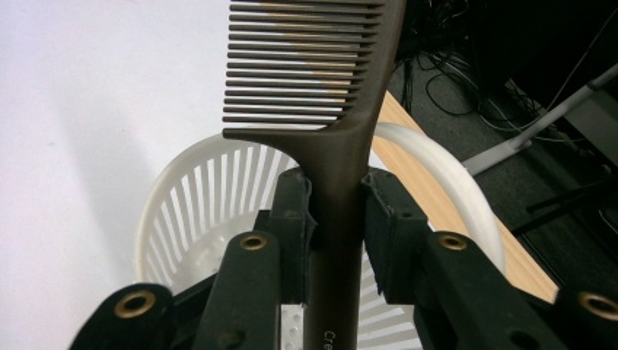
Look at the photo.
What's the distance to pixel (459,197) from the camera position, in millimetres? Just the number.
97
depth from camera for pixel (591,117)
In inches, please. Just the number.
44.9
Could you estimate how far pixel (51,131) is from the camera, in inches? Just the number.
8.5
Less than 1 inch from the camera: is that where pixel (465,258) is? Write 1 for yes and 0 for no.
0
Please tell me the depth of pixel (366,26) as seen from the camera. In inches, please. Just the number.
3.0
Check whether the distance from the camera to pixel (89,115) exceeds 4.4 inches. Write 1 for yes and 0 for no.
1
